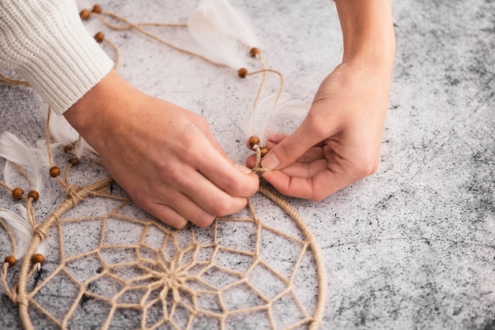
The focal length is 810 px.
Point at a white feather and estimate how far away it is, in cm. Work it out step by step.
Position in the image: (276, 117)
Edge pixels: (247, 130), (305, 104)
Apparent size = sqrt((305 - 247)^2 + (130 - 104)^2) = 64 px
Real size ≈ 5.0 cm
Depth = focal length * real size / apparent size = 810 * 5.0 / 64 = 63.3 cm
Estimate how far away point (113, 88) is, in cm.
57.0
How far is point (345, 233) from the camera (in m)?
0.578
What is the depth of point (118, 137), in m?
0.564
